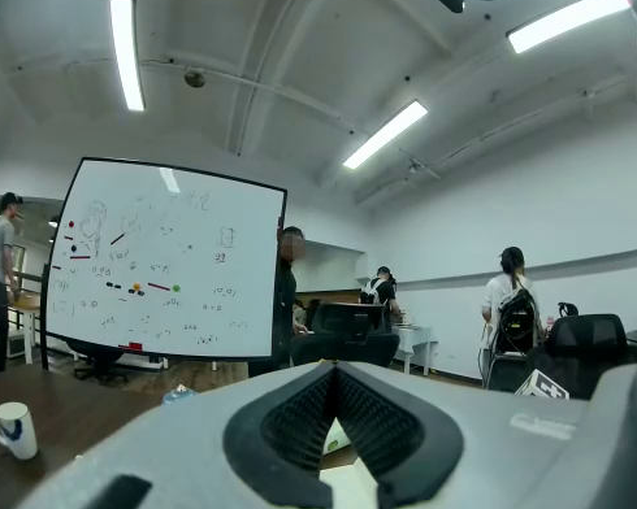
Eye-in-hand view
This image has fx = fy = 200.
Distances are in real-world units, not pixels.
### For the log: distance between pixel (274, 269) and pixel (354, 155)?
They're about 1.90 m apart.

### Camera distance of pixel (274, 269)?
I'd say 0.97 m.

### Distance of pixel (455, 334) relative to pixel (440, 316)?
Just about 0.34 m.

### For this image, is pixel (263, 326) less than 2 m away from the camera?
yes

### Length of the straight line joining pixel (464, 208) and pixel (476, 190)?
roughly 0.30 m

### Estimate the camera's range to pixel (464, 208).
2.29 m, roughly.

